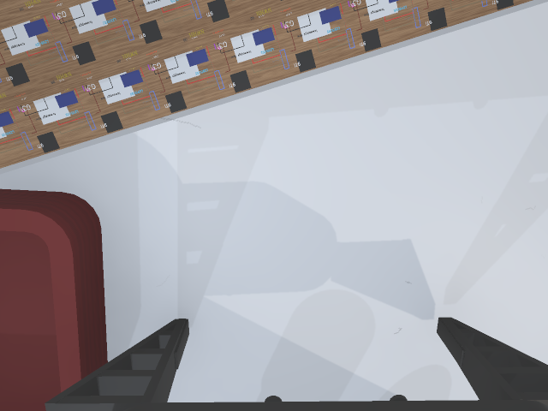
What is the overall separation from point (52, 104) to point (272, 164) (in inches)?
40.54

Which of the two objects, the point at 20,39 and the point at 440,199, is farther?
the point at 20,39

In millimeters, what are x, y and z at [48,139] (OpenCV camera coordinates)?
(-572, -166, 1008)

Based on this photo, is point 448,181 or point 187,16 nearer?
point 448,181

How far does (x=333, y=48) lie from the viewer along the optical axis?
0.989 m

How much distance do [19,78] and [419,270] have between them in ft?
3.629

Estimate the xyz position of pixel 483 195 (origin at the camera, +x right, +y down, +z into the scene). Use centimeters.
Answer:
(8.2, -0.4, 15.6)

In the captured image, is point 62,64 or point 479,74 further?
point 62,64

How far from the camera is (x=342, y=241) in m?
0.158

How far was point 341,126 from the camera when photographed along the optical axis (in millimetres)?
146

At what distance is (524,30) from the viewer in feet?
0.464

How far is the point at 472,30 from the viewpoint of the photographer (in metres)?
0.140

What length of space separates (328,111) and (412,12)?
0.996 metres

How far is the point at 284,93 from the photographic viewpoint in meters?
0.142

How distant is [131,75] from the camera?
3.215 ft

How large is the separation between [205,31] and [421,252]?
94.3 centimetres

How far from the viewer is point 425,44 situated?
0.141 meters
